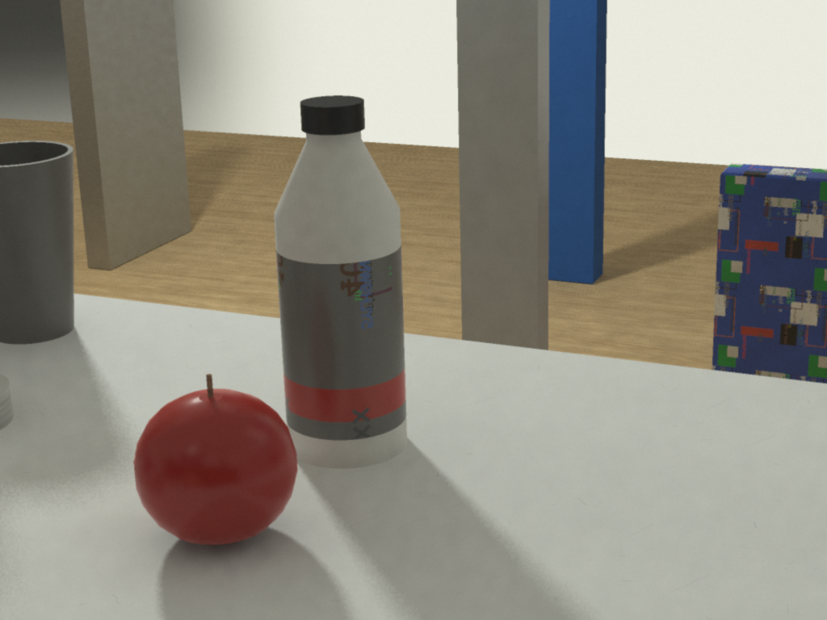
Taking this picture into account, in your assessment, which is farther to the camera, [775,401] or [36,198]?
[36,198]

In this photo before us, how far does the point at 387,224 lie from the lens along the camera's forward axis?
26.30 inches

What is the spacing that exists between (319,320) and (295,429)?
0.06 metres

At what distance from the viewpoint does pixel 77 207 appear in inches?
190.55

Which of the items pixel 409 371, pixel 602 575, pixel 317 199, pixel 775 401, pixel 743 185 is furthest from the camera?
pixel 743 185

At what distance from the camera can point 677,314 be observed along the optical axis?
3.63 metres

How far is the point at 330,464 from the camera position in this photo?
0.69 m

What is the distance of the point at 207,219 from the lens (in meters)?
4.64

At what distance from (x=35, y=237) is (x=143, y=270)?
3325mm

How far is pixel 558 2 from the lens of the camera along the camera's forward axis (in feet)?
12.07

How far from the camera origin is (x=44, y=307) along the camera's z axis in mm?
872

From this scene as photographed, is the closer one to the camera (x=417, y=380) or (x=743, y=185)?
(x=417, y=380)

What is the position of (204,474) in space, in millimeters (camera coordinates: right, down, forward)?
(-86, 68, 589)

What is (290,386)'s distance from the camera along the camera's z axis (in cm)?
69.6

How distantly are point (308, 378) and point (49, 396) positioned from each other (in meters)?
0.19

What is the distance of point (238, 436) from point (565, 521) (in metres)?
0.15

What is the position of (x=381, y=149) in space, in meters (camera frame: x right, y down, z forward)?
(-0.124, -0.625, 5.580)
